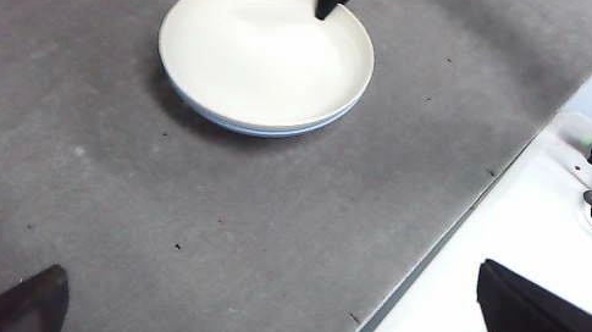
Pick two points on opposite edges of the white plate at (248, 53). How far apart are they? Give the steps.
Actual size ≈ 21.5 cm
Edge pixels: (161, 56), (372, 56)
Size in the image = 372 - 161 = 211 px
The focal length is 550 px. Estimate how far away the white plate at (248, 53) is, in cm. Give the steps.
Distance = focal length · actual size / size in the image = 550 · 21.5 / 211 = 56.0 cm
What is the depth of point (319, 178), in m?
0.53
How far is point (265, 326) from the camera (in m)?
0.44
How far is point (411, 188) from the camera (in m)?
0.54
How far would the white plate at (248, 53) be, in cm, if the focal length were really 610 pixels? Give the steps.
Distance = focal length · actual size / size in the image = 610 · 21.5 / 211 = 62.2 cm
